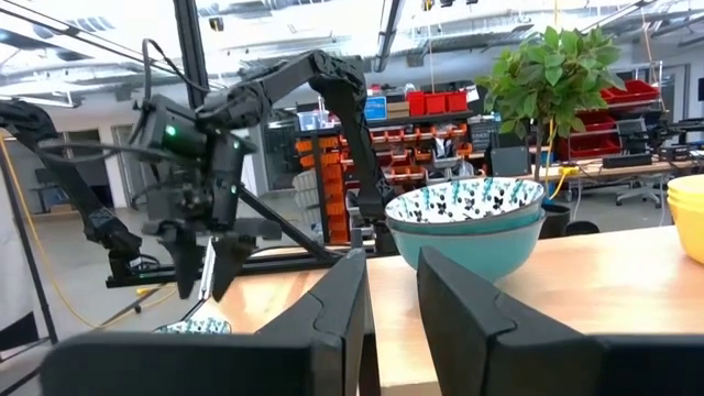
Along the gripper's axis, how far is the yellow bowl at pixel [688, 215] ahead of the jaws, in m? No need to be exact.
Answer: 0.15 m in the pointing direction.
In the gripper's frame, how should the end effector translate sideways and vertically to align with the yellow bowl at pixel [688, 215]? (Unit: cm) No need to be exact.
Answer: Move 24 cm to the right and 5 cm down.
